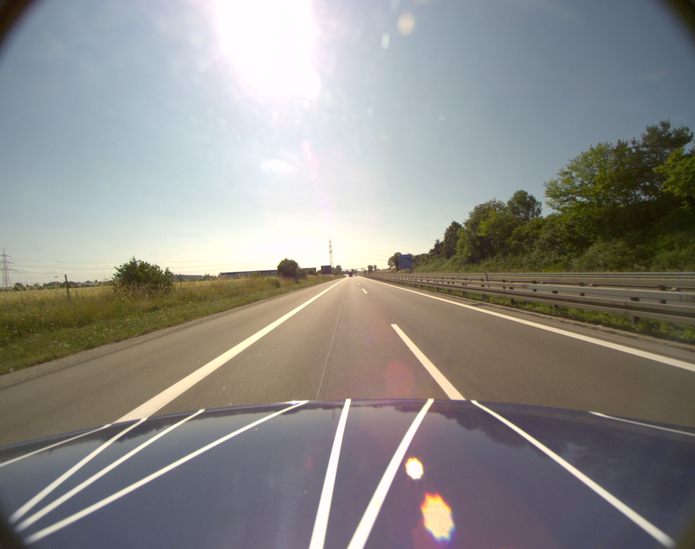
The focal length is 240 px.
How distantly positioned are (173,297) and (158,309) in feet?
3.73

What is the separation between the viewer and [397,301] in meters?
13.7

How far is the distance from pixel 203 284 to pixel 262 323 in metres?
11.6

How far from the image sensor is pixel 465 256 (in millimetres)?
52023

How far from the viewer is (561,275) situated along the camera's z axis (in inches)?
883

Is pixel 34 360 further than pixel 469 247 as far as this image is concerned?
No

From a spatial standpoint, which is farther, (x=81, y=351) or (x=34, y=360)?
(x=81, y=351)

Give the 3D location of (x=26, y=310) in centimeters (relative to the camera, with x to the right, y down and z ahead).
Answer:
(-928, 96, 703)

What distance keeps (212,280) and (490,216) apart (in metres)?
44.1

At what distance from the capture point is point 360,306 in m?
12.2

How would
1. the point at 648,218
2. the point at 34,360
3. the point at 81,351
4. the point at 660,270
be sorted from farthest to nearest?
the point at 648,218, the point at 660,270, the point at 81,351, the point at 34,360

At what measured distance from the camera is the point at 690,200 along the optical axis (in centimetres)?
2104

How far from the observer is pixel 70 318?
7.62 m

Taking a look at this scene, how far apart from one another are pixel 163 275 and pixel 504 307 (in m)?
16.9

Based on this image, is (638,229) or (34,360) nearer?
(34,360)

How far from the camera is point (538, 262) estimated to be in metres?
31.6

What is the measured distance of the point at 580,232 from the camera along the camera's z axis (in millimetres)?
27539

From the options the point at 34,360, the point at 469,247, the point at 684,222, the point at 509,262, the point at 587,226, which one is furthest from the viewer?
the point at 469,247

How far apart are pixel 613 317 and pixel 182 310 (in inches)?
605

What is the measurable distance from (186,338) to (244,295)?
12365 millimetres

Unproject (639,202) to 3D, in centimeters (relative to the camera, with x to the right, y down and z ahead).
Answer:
(2810, -724, 2362)

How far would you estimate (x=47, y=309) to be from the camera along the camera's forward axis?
305 inches

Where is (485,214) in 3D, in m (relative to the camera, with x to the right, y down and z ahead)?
(26.60, -12.24, 47.60)
